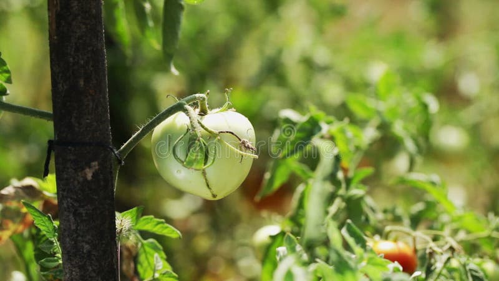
**Tell me how long the green leaf at x=320, y=194 is, end to end. Round it. Reply in plain English.**
I'd say 9 cm.

**Let's figure out how wide the green tomato at x=219, y=150 is. Round it. Reply in plain English.**
Best guess: 7 cm.

**Quick check: the tomato calyx at x=201, y=147 wider than 10 cm? Answer yes or no.**
No.

**longest dimension the thin branch at x=161, y=119
Round it. Reply in plain English.**
Looks like 7 cm.

**Which is the more distant of the green leaf at x=320, y=194 and the tomato calyx at x=201, y=147? Reply in plain English.**
It's the green leaf.

**Any idea how far the green leaf at x=320, y=194 is from the thin branch at x=161, y=119? Round it. Reply in plain English.**
Around 17 cm.

**How much distance separates the camera from the green tomato at x=219, y=150? Round it. Reply in plain English.**
61 cm, roughly.

